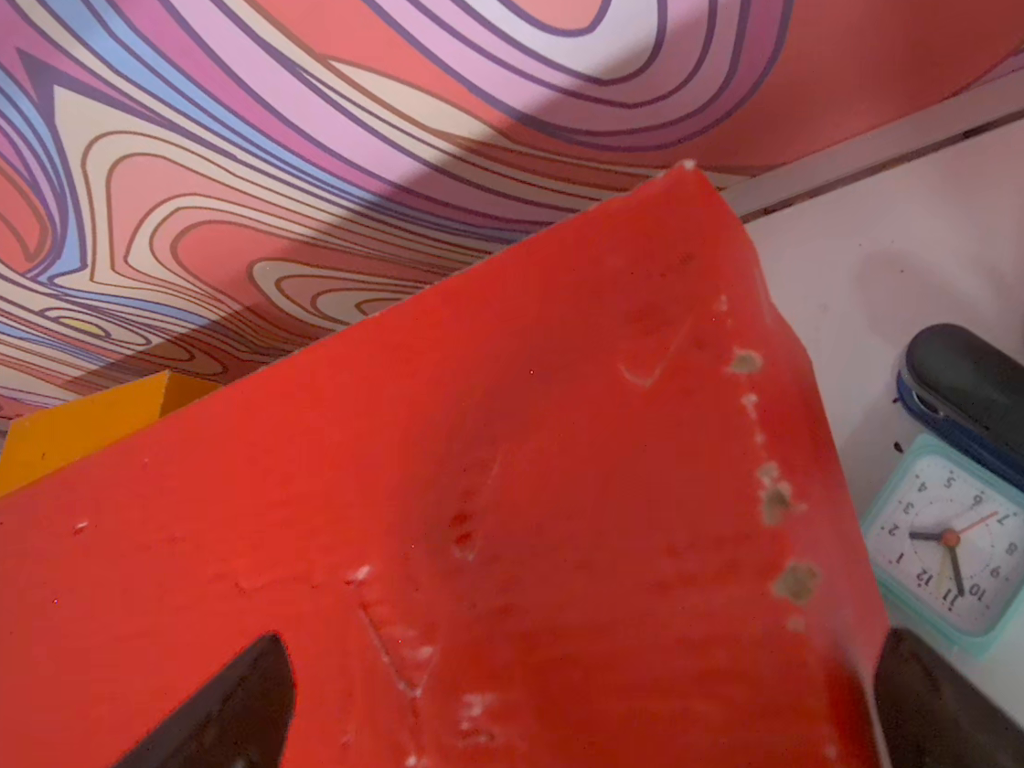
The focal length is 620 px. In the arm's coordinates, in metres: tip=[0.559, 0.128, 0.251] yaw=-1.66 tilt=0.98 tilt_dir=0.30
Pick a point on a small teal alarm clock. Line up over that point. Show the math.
Small teal alarm clock: pixel (961, 539)
Spot straight below the gripper: (632, 663)
Error right in the picture ≈ 0.053 m
Error up in the picture ≈ 0.033 m
Picture right, in the arm's axes = (cos(yaw), sin(yaw)) = (cos(-1.66), sin(-1.66)) = (-0.089, -0.996)
Picture up, in the arm's axes = (-sin(yaw), cos(yaw)) = (0.996, -0.089)
Move = error right × picture right + error up × picture up = 0.053 × (-0.089, -0.996) + 0.033 × (0.996, -0.089) = (0.028, -0.056) m
Target = tip + move = (0.559, 0.128) + (0.028, -0.056) = (0.587, 0.072) m
Distance to move = √(0.028² + (-0.056)²) = 0.063 m
Already lined up (within 0.02 m)? 0.063 ≥ 0.02, so no
